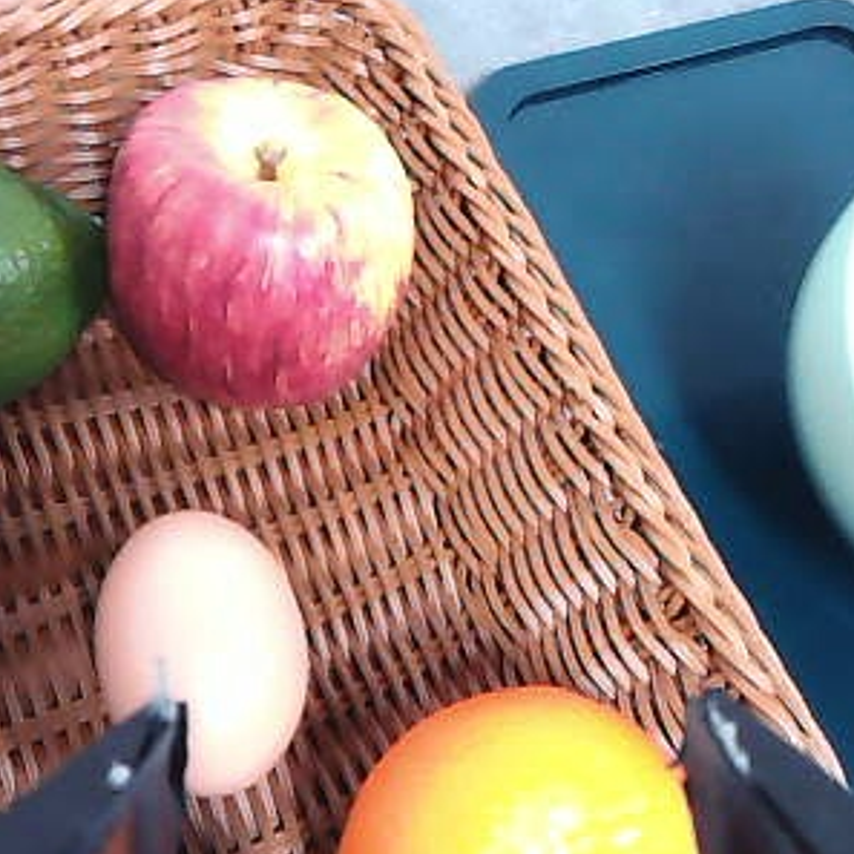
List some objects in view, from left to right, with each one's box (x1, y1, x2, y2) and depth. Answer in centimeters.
- egg: [95, 512, 308, 796]; 26.7 cm
- red apple: [106, 78, 414, 405]; 27.6 cm

